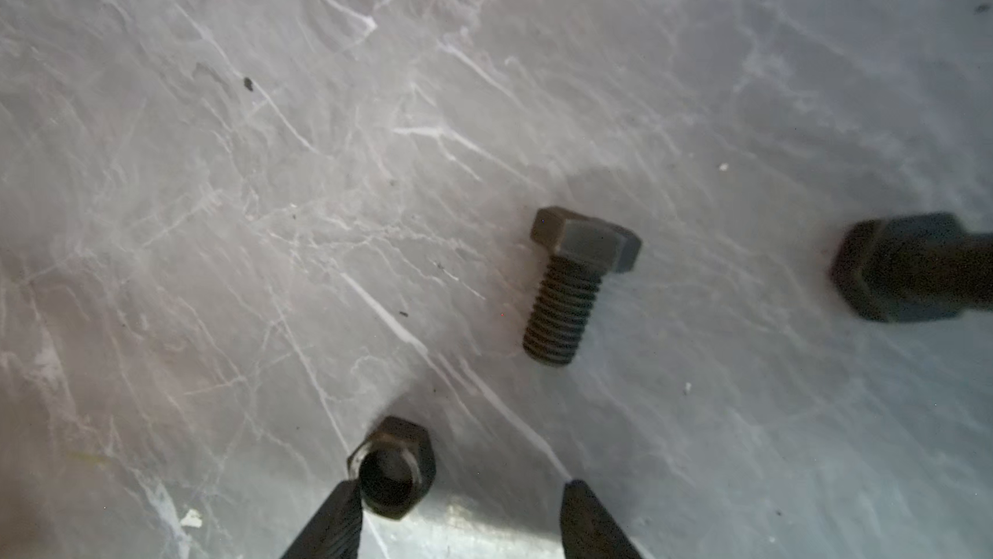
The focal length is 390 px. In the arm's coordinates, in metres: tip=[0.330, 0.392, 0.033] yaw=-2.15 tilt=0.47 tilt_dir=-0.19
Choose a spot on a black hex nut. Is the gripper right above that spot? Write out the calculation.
Black hex nut: at (393, 467)
Where the gripper would land: (467, 469)
Error right in the image ≈ -0.020 m
Error up in the image ≈ 0.001 m
Image right, in the arm's axes = (cos(yaw), sin(yaw)) = (cos(-2.15), sin(-2.15)) = (-0.547, -0.837)
Image up, in the arm's axes = (-sin(yaw), cos(yaw)) = (0.837, -0.547)
Move = error right · image right + error up · image up = -0.020 · (-0.547, -0.837) + 0.001 · (0.837, -0.547) = (0.012, 0.016) m
Target = tip + move = (0.330, 0.392) + (0.012, 0.016) = (0.342, 0.408) m
Length of the move = √(0.012² + 0.016²) = 0.02000 m
Lined up (within 0.02 m)? 0.02000 ≥ 0.02, so no
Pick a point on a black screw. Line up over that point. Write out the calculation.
Black screw: at (573, 285)
Where the gripper would land: (467, 469)
Error right in the image ≈ 0.026 m
Error up in the image ≈ 0.049 m
Image right, in the arm's axes = (cos(yaw), sin(yaw)) = (cos(-2.15), sin(-2.15)) = (-0.547, -0.837)
Image up, in the arm's axes = (-sin(yaw), cos(yaw)) = (0.837, -0.547)
Move = error right · image right + error up · image up = 0.026 · (-0.547, -0.837) + 0.049 · (0.837, -0.547) = (0.027, -0.049) m
Target = tip + move = (0.330, 0.392) + (0.027, -0.049) = (0.357, 0.343) m
Length of the move = √(0.027² + (-0.049)²) = 0.056 m
Lined up before moving (within 0.02 m)? 0.056 ≥ 0.02, so no
